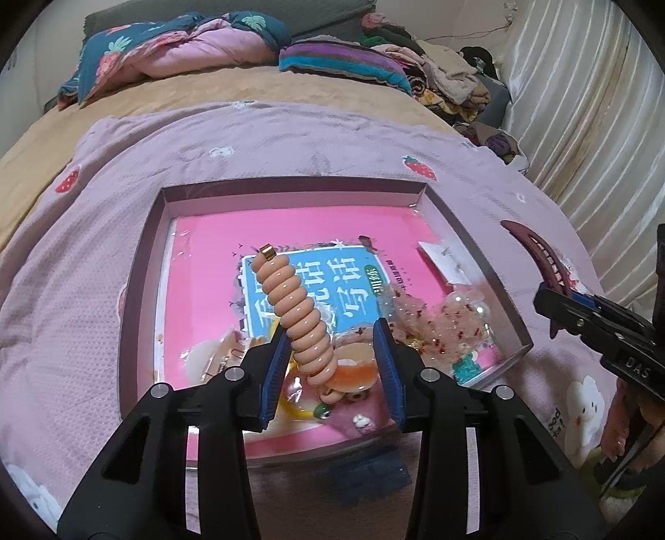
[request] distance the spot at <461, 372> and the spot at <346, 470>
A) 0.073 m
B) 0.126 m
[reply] B) 0.126 m
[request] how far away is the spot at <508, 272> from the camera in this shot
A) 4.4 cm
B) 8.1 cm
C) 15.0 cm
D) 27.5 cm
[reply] D) 27.5 cm
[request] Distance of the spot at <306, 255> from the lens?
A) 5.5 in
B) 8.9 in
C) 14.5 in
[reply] B) 8.9 in
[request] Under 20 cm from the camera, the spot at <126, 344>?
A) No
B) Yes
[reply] B) Yes
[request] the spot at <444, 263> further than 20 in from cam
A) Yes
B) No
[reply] B) No
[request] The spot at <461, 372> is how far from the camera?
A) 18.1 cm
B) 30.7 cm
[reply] A) 18.1 cm
